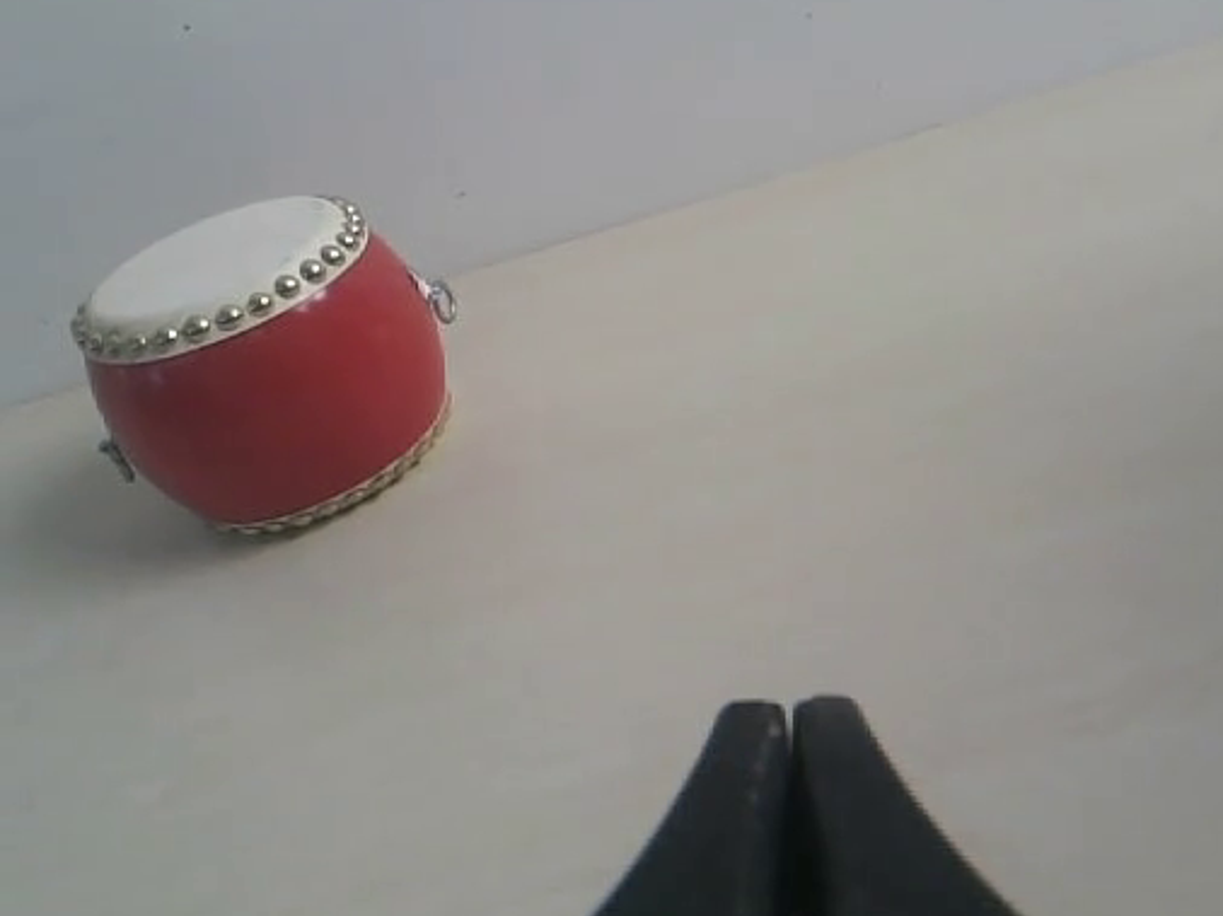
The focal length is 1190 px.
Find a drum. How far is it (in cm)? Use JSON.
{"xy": [267, 361], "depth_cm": 45.2}
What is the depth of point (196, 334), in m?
0.443
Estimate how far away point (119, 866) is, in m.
0.368
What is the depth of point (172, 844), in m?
0.370
